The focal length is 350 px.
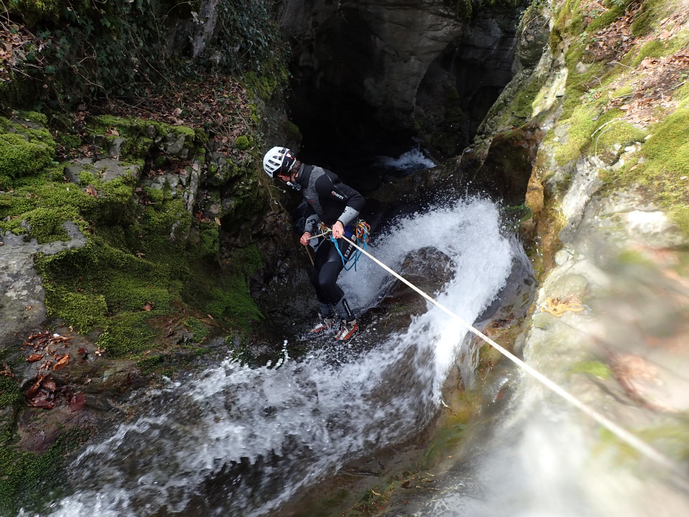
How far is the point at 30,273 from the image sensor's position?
346 centimetres

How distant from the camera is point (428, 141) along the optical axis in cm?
1692

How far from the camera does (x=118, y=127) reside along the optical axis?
5371 mm

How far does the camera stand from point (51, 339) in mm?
3295

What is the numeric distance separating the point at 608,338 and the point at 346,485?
2903 millimetres

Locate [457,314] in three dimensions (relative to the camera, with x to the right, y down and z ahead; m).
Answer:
(2.01, 1.00, 6.33)

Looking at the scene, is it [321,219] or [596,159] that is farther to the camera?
[321,219]

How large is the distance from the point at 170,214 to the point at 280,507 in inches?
158

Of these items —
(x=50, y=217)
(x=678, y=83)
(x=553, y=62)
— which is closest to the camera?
(x=50, y=217)

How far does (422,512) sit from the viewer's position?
2924 millimetres

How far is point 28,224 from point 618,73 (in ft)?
28.2

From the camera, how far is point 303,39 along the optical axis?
1227 centimetres

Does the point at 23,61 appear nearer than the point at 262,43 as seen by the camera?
Yes

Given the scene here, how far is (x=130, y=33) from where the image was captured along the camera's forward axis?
5.86 meters

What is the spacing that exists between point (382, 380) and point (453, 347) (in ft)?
3.74

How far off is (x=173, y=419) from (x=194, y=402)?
10.4 inches

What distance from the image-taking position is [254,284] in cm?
700

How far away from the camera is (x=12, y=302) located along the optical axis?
327 centimetres

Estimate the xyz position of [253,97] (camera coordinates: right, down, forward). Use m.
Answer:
(-2.19, -3.87, 8.54)

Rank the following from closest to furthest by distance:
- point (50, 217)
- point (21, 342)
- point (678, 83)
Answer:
point (21, 342), point (50, 217), point (678, 83)

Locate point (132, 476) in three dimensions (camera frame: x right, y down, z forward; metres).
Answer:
(-1.87, 1.92, 3.13)

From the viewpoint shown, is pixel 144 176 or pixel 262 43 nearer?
pixel 144 176

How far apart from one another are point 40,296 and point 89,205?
1.27 m
